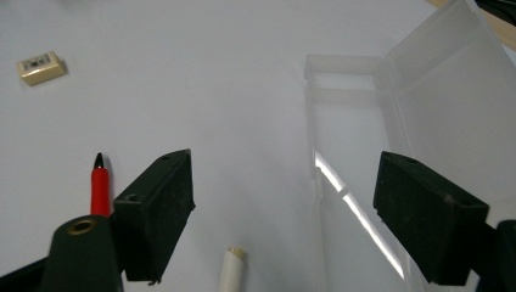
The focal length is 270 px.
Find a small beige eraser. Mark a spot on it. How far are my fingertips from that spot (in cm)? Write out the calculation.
Where the fingertips would meet: at (278, 161), depth ≈ 11.2 cm
Small beige eraser: at (41, 67), depth ≈ 24.3 cm
Forward = object depth - fingertip depth = 24.3 - 11.2 = 13.1 cm
Right of the fingertips ≈ -20.9 cm
Down from the fingertips ≈ -7.9 cm
Total distance = √(forward² + right² + down²) = √(13.1² + (-20.9)² + (-7.9)²) = 25.9 cm
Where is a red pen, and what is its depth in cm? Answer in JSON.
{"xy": [99, 173], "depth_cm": 19.3}
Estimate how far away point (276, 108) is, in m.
0.238
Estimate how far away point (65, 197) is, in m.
0.194
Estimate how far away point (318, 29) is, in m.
0.294
